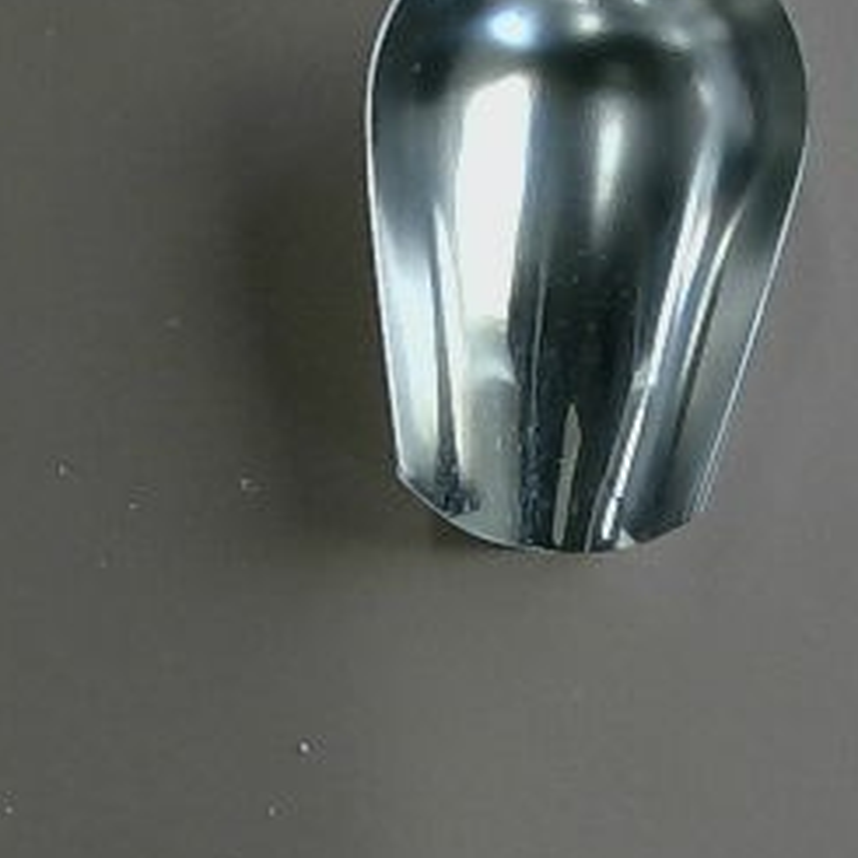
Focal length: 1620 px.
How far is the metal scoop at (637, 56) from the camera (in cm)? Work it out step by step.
Real size ≈ 9.3 cm
Edge pixels: (376, 56), (800, 56)
Size in the image = 800 - 376 = 424 px
Depth = focal length · real size / size in the image = 1620 · 9.3 / 424 = 35.5 cm
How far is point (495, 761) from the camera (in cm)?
38.0
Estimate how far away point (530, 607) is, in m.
0.383
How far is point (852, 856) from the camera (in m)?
0.378
